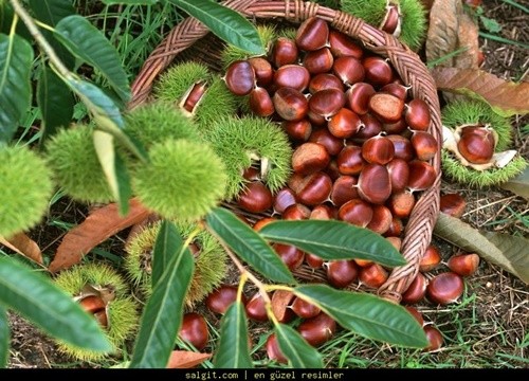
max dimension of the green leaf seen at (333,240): 9.2 cm
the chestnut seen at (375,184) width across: 2.7 cm
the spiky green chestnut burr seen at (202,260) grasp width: 7.9 cm
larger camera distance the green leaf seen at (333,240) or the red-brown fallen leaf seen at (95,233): the red-brown fallen leaf
